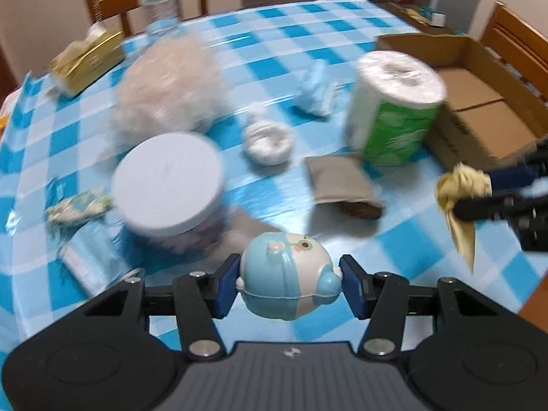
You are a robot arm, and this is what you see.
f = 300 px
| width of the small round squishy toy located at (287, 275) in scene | 5 cm |
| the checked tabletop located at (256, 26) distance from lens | 54 cm |
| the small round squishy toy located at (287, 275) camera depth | 12 cm |
